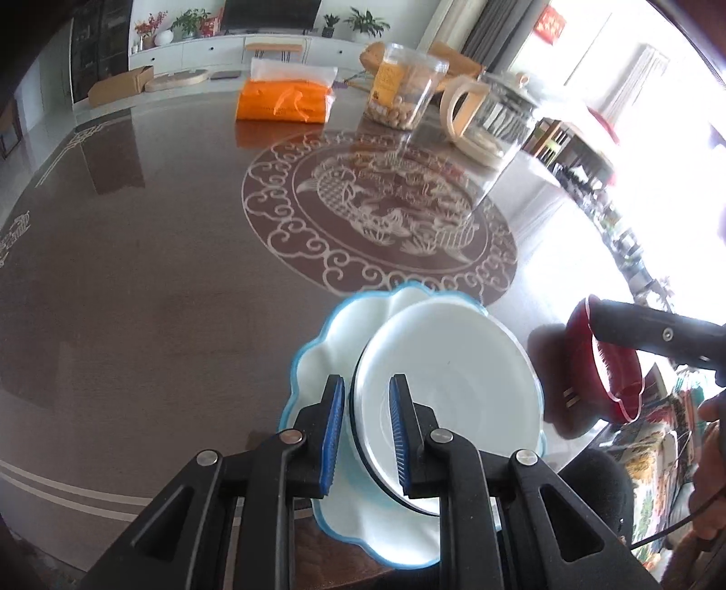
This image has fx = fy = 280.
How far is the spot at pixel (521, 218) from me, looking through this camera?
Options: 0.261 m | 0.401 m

0.401 m

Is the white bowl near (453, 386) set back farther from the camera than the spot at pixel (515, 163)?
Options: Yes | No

No

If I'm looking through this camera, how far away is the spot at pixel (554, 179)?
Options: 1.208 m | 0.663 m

0.663 m

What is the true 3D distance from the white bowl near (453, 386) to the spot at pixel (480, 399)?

0.018 m

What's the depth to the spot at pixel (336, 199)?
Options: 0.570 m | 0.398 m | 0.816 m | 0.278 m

0.278 m

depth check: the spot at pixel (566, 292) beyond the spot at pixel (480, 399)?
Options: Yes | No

Yes

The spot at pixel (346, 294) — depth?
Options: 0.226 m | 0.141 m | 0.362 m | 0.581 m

0.226 m

